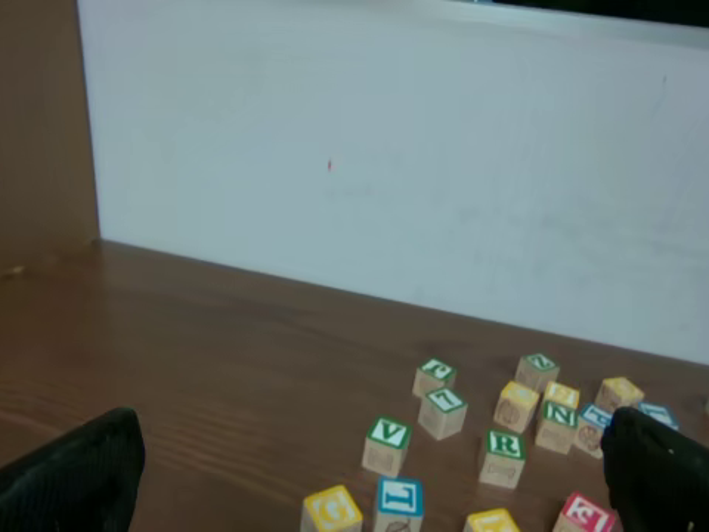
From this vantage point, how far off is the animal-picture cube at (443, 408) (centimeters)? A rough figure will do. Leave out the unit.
42
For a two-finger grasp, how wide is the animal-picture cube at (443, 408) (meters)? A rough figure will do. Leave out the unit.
0.04
